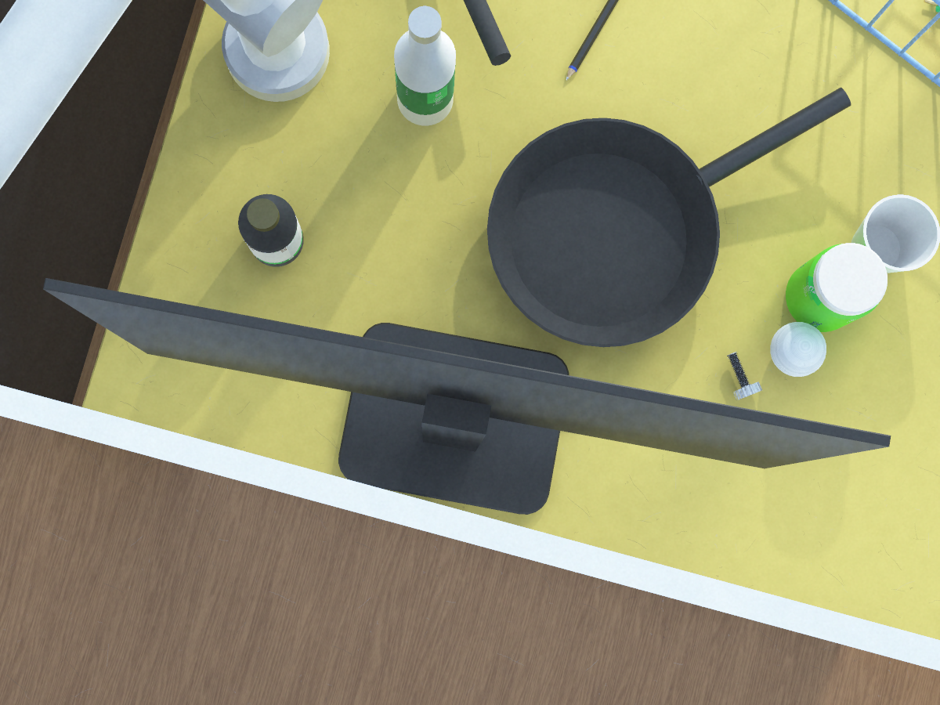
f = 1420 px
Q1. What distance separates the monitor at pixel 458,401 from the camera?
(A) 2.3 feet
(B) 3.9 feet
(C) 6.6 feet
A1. B

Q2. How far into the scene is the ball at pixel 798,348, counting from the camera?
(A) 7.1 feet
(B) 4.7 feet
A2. B

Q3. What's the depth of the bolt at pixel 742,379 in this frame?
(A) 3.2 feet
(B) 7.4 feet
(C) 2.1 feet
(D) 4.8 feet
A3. D

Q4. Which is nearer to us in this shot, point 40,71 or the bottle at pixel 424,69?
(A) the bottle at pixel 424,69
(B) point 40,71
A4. B

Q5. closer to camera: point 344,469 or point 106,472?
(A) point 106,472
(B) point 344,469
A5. B

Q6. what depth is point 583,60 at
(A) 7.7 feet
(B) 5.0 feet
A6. B

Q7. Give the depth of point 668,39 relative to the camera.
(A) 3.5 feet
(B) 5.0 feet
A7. B

